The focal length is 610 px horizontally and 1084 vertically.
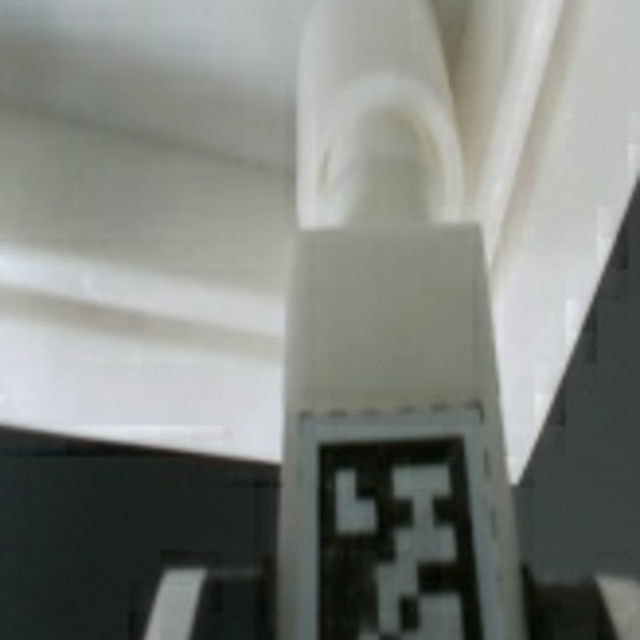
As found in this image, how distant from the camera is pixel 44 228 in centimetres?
13.0

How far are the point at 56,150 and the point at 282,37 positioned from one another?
51 mm

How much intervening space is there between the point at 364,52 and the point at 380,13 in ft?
0.064

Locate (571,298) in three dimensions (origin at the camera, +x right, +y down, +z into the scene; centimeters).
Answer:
(5.7, -0.3, 13.8)

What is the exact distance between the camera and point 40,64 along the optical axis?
0.140 meters

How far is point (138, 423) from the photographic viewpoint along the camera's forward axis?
0.151 meters

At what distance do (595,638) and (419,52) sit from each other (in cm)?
6.0

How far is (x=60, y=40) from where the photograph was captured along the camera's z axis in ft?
0.452

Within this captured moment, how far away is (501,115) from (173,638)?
0.082 m

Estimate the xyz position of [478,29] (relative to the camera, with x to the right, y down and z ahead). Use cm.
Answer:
(3.4, -3.5, 12.9)

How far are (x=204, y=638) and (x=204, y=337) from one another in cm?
7.1

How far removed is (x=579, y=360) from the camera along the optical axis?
18.6cm

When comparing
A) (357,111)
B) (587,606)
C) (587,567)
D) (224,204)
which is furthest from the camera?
(587,567)

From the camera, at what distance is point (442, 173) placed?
0.328 feet

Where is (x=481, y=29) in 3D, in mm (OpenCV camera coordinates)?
(34, -34, 126)

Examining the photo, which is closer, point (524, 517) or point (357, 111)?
point (357, 111)

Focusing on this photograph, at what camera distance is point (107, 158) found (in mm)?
140

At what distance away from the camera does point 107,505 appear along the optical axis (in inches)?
8.25

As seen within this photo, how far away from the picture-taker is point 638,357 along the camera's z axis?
186mm

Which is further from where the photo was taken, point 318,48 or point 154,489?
point 154,489

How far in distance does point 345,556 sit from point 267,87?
3.29 inches

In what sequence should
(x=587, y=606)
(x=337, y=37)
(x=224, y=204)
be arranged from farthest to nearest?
(x=224, y=204)
(x=337, y=37)
(x=587, y=606)
